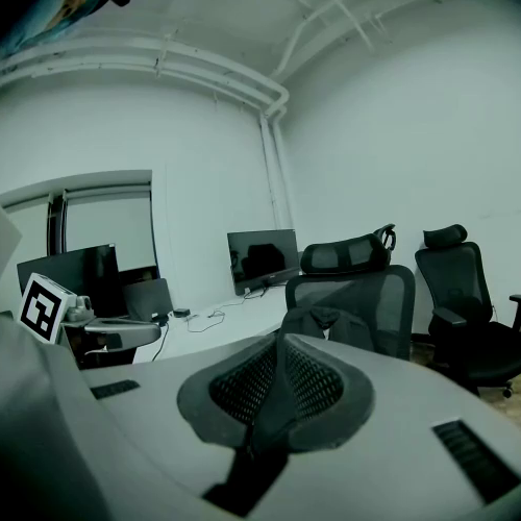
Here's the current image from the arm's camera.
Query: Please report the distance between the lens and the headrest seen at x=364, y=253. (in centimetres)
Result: 65.1 centimetres.
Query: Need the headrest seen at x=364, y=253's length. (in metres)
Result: Roughly 0.389 metres.
